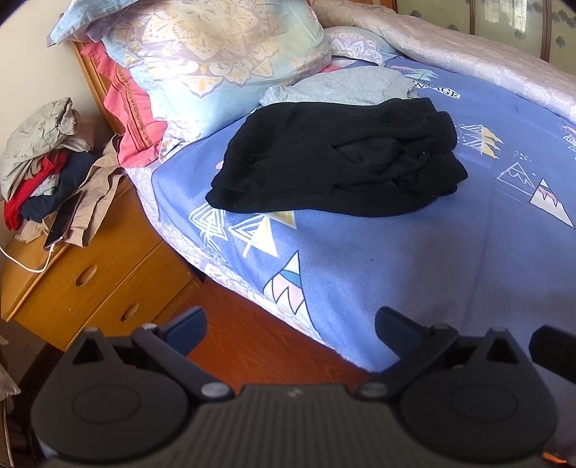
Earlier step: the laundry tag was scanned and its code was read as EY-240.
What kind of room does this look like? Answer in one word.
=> Bedroom
what depth is the wooden floor at (251, 338) at
=> The depth of the wooden floor at (251, 338) is 27.6 inches.
Who is nearer to the camera, point (130, 100) or point (392, 67)?
=> From the camera's viewpoint, the closer of point (130, 100) and point (392, 67) is point (130, 100).
If you measured straight from the wooden floor at (251, 338) to point (419, 247) with a ruler, what would you get?
=> The wooden floor at (251, 338) and point (419, 247) are 22.9 inches apart.
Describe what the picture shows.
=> A black gripper is in front of a bed with a blue patterned sheet, a folded black cloth and pillows on it, next to a wooden cabinet with clothes piled on top.
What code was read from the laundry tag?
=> The laundry tag's code was EY-240.
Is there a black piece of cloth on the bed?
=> Yes, a black piece of cloth is lying on the bed.
